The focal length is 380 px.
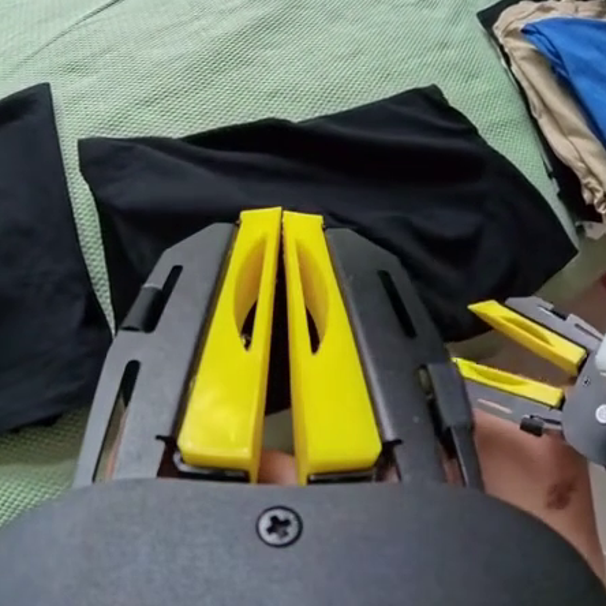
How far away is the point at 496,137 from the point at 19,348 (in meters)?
0.664

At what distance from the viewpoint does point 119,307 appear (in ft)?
1.177

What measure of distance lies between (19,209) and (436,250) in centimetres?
48.1

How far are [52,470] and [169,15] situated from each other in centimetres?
65.7

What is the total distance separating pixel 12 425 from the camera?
298 mm

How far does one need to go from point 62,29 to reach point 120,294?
487mm

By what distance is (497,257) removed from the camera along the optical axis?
1.421 feet

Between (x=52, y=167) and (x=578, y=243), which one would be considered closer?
(x=52, y=167)

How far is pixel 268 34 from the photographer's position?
0.486 meters

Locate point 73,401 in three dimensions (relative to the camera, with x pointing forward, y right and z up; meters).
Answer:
(0.315, -0.211, -0.099)

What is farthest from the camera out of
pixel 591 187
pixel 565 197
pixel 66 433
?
pixel 565 197

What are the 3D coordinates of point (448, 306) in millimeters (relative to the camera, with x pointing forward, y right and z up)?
(420, 165, -7)

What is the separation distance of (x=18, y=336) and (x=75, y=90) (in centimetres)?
34.3

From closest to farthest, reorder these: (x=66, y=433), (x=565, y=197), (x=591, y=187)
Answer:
(x=66, y=433), (x=591, y=187), (x=565, y=197)

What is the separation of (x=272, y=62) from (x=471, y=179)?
1.063 ft

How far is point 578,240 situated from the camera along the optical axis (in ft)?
1.561

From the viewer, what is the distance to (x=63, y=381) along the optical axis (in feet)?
1.047

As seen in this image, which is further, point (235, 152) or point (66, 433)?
point (235, 152)

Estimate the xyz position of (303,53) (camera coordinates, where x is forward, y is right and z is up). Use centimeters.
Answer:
(48.6, 0.4, 36.5)

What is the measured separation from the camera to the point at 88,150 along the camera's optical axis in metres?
0.382

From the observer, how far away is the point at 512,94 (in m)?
0.511

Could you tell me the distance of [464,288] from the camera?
0.426 m
